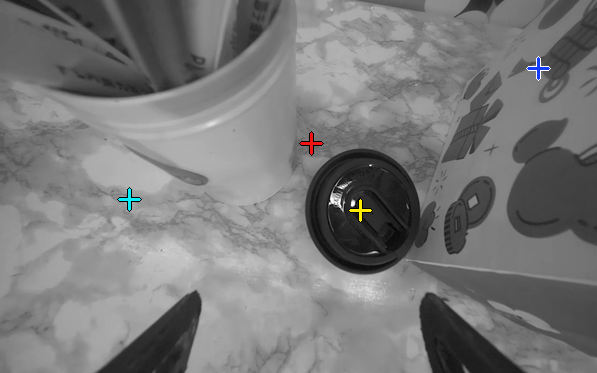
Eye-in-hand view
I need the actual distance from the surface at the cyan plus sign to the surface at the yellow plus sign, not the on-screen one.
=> about 20.4 centimetres
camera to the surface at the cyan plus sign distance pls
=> about 21.0 centimetres
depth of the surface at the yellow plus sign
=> about 16.3 centimetres
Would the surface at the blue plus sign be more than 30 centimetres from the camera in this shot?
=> nope
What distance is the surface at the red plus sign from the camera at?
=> about 23.0 centimetres
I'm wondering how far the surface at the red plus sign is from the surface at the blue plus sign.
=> about 17.2 centimetres
